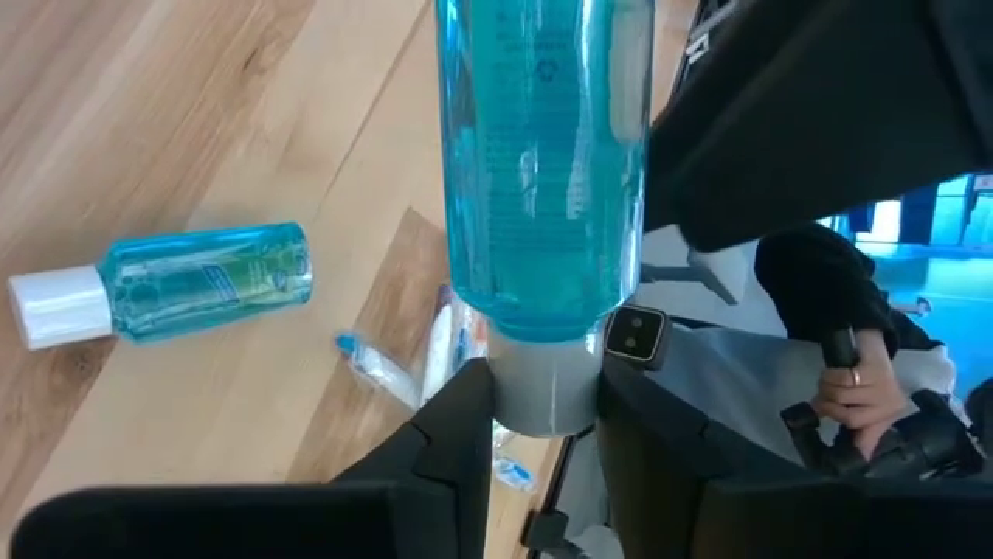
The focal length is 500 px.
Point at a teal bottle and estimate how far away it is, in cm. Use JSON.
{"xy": [174, 284], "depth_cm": 16.8}
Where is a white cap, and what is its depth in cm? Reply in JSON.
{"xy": [59, 303], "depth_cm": 14.6}
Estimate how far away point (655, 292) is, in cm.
114.7
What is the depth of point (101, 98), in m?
0.164
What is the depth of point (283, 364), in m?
0.222
